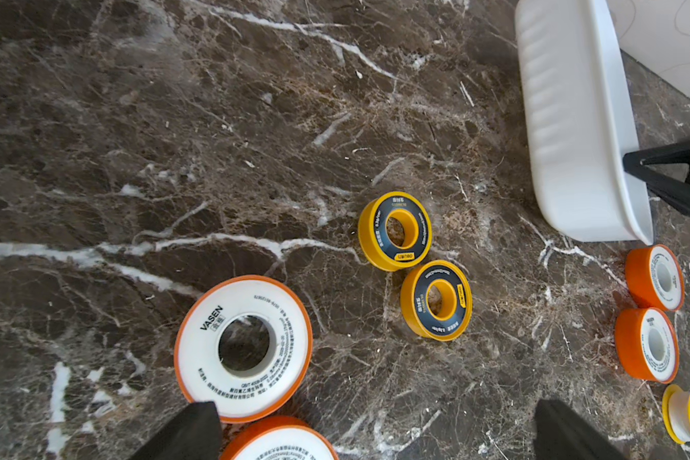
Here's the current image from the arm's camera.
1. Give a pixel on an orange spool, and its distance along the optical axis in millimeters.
<199, 356>, 181 mm
